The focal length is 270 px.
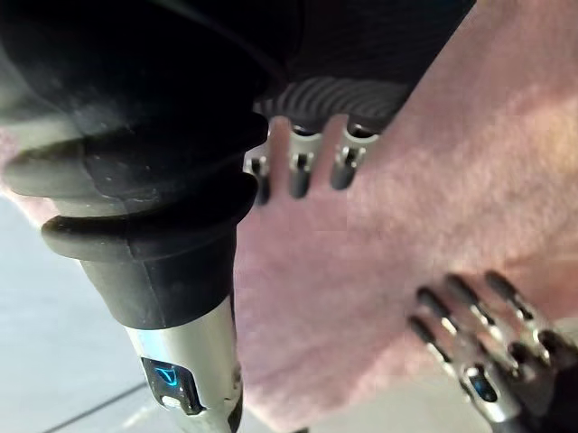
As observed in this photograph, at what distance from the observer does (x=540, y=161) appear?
0.186 metres

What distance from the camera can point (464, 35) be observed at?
0.493 feet

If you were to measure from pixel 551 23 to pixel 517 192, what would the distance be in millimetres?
105

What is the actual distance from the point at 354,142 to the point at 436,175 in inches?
3.42

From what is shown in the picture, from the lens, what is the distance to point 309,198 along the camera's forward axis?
18.6 centimetres

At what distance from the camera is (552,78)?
162 millimetres

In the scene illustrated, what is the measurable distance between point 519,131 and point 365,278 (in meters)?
0.145

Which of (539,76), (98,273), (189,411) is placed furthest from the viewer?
(539,76)

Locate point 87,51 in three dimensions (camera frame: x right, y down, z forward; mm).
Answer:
(-25, -22, 35)

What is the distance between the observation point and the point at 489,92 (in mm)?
166

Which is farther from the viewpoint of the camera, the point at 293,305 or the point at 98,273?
the point at 293,305

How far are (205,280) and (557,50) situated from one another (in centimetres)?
23.0

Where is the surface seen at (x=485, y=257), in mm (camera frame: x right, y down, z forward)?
(166, 25, 222)

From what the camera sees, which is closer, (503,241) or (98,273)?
(98,273)

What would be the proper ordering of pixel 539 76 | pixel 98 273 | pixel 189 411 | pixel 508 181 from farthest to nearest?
pixel 508 181 → pixel 539 76 → pixel 189 411 → pixel 98 273

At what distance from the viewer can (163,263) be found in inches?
2.31

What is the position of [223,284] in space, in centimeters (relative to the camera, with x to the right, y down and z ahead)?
(-1.6, 1.6, 7.4)

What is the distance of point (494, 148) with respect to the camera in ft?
0.601

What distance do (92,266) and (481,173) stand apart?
0.749ft

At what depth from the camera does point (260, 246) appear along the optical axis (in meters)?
0.200

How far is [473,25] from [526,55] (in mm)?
40

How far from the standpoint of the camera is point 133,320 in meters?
0.069

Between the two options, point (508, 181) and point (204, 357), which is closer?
point (204, 357)
